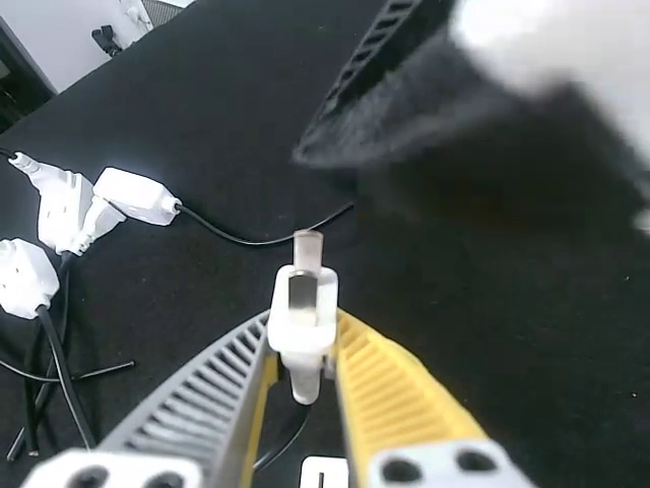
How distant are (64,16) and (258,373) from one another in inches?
66.97

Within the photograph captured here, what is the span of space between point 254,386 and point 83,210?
25.5 cm

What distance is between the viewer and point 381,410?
9.0 centimetres

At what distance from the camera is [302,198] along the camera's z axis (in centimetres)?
30.1

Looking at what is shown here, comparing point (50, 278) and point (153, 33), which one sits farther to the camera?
point (153, 33)

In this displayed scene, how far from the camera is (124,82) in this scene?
411mm

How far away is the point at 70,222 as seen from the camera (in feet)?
0.987

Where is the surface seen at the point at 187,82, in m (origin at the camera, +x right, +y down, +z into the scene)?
(-0.108, -0.132, 0.396)

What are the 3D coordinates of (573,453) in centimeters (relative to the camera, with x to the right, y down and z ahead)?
(10.8, 9.0, 19.3)

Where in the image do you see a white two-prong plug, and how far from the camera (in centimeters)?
[303, 299], 11.4 centimeters

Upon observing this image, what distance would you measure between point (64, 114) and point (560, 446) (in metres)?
0.426

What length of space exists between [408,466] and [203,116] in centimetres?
33.6

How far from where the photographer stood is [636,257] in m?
0.237

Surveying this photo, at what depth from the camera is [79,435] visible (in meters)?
0.236

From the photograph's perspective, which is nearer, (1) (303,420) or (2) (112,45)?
(1) (303,420)

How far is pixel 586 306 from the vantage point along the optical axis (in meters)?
0.228

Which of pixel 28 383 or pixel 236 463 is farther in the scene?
pixel 28 383

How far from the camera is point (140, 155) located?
0.353 meters
